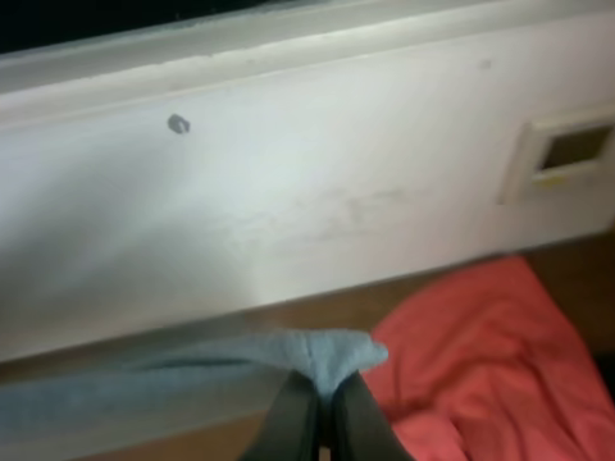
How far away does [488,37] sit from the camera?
0.347m

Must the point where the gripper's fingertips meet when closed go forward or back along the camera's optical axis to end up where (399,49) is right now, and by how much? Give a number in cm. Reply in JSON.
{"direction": "forward", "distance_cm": 24.8}

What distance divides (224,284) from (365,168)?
25.4 centimetres

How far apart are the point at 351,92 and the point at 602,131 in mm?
296

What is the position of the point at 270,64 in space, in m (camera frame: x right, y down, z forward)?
(-0.029, -0.134, 0.336)

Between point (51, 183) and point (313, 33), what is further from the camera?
point (51, 183)

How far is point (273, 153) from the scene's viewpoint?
405 mm

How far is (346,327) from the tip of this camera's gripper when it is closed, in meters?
0.505

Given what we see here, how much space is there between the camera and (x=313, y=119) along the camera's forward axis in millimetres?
383

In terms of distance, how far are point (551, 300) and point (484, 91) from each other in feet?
1.058

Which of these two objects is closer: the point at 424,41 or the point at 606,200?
the point at 424,41

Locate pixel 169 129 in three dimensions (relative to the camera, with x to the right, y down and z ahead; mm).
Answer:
(-120, -88, 366)

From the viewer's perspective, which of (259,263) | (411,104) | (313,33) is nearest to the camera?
(313,33)

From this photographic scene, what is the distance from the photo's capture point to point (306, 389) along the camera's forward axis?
2.99 inches

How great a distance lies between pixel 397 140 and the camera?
1.370 feet

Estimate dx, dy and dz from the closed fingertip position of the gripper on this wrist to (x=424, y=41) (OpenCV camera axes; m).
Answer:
(0.094, -0.192, 0.245)

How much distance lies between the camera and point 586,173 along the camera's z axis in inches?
19.50

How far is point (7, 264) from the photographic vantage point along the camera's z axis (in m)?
0.461

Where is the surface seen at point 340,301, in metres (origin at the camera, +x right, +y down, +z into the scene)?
(0.049, 0.105, 0.612)

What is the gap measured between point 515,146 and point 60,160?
0.458 m

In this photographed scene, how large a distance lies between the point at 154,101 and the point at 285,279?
1.006 ft

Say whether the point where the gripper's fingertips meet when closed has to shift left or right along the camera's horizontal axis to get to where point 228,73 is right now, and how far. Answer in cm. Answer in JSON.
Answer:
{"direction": "left", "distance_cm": 6.6}

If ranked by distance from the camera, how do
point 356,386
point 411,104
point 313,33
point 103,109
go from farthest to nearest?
1. point 411,104
2. point 103,109
3. point 313,33
4. point 356,386

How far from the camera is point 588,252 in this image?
2.001 feet

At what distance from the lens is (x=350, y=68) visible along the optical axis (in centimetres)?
34.9

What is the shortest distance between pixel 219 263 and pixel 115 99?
241 mm

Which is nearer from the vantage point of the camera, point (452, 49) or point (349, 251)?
point (452, 49)
